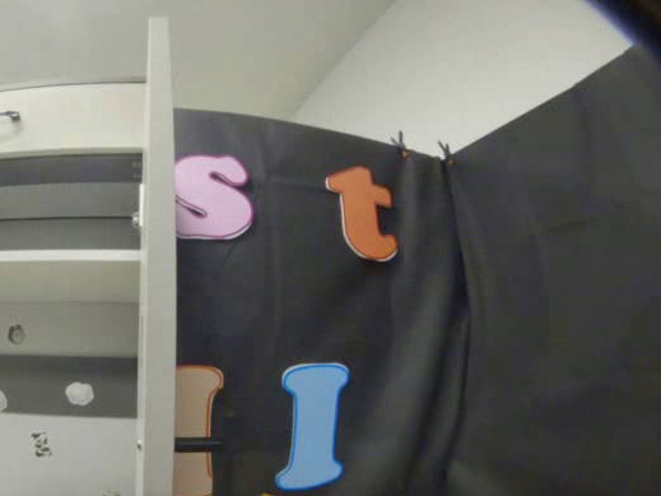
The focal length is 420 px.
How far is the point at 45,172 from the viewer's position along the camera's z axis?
460 millimetres

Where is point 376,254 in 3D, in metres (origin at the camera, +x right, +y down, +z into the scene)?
(0.106, 0.013, 0.944)

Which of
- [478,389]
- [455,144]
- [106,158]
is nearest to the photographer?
[106,158]

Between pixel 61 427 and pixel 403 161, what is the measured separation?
3.679ft

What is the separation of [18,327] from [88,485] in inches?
14.33

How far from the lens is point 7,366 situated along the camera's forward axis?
1.684 ft

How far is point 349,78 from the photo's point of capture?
1905mm

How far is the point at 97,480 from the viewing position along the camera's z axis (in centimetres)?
51.7

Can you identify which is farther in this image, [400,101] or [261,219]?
[400,101]

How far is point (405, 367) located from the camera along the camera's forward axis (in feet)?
2.806

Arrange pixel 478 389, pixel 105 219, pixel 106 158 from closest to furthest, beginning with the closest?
pixel 106 158 → pixel 105 219 → pixel 478 389

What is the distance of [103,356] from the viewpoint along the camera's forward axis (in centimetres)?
61.2

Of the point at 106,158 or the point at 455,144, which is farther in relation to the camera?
the point at 455,144

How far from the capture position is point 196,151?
0.901 m

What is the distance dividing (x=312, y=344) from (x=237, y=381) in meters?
0.176

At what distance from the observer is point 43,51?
1334mm

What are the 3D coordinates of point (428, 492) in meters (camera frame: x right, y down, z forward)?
(0.294, 0.590, 0.796)

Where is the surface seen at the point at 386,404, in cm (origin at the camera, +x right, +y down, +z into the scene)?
(14.0, 35.6, 81.8)

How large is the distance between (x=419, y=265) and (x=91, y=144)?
0.757 meters

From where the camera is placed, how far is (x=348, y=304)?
0.877 metres

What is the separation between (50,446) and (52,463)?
0.121 feet

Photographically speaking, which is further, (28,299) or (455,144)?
(455,144)

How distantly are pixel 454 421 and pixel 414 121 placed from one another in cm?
113.2
